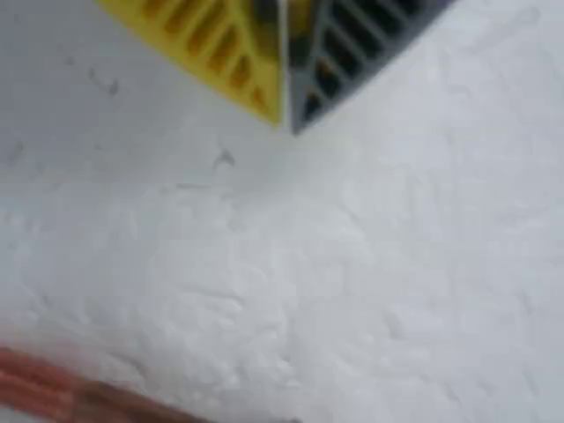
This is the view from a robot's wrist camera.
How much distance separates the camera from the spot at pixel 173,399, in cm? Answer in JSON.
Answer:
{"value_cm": 14.9}
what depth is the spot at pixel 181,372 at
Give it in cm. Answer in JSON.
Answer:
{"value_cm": 15.1}
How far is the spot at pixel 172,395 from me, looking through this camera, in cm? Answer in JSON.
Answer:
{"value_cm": 14.9}
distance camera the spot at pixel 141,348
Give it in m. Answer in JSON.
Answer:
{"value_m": 0.155}
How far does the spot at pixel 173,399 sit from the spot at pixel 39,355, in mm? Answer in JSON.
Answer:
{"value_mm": 56}
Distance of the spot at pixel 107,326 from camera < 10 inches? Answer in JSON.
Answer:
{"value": true}
